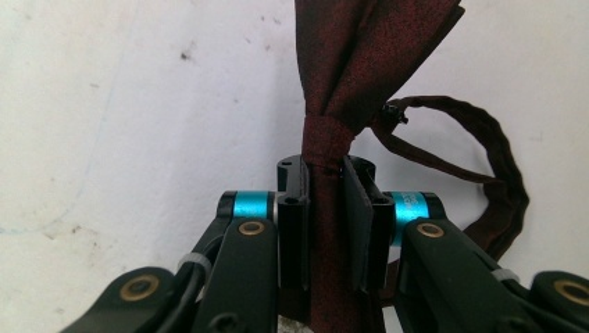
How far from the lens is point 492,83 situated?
16.3 centimetres

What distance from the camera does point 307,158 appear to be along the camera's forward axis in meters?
0.09

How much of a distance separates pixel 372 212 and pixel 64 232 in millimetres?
175

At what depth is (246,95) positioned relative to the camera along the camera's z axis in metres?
0.17

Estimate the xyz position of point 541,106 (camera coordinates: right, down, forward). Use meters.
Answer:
(0.131, -0.032, 0.159)

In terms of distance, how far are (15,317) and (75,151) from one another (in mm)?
92

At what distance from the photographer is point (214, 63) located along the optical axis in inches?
7.00

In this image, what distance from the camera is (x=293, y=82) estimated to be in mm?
171

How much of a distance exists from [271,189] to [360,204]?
0.291 ft

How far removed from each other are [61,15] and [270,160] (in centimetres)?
16.8

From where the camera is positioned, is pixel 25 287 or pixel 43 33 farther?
pixel 43 33

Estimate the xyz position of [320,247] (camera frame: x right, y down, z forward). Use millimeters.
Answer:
(7, 23, 86)

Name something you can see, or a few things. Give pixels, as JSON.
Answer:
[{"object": "dark red bow tie", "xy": [361, 63]}]

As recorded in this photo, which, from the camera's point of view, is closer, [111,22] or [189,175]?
[189,175]

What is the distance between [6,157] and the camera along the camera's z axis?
0.18 m

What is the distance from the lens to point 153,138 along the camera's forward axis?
0.564ft

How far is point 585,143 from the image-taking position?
15.4cm
